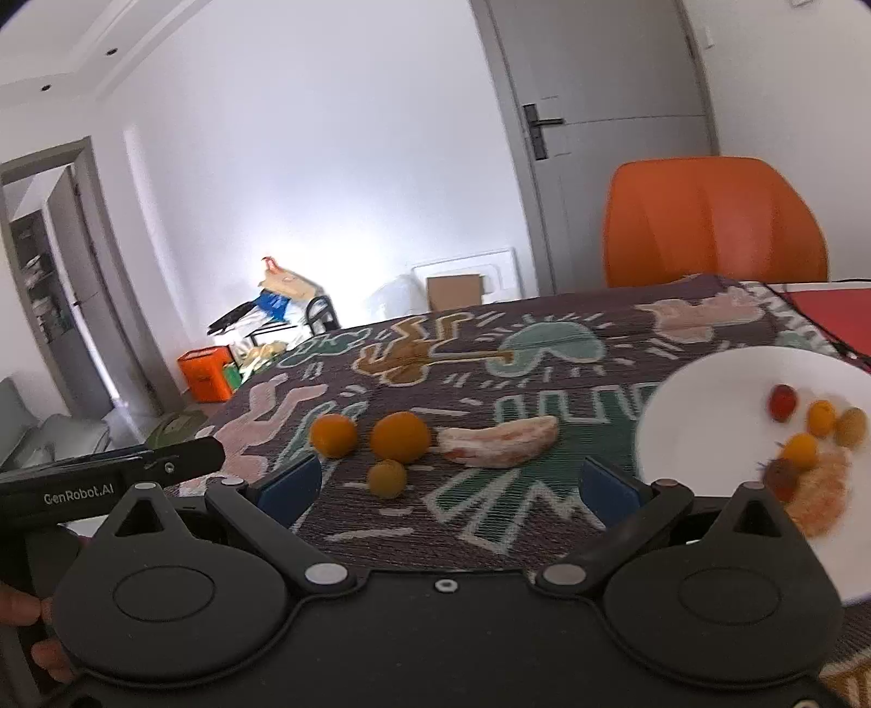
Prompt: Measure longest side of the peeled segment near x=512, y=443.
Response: Approximately 81mm.

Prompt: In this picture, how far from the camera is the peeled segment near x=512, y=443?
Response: Approximately 258mm.

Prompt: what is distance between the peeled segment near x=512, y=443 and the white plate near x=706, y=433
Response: Approximately 127mm.

